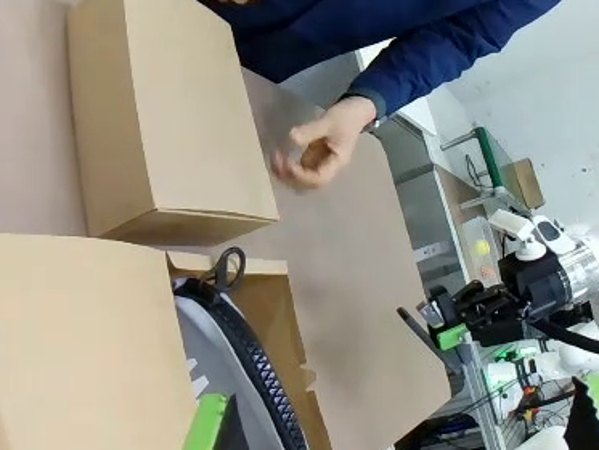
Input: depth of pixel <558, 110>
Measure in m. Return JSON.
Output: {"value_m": 3.31}
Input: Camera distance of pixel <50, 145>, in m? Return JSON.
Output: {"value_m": 0.48}
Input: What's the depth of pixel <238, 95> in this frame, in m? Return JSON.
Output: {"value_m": 0.61}
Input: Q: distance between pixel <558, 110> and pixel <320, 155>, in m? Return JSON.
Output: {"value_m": 2.95}
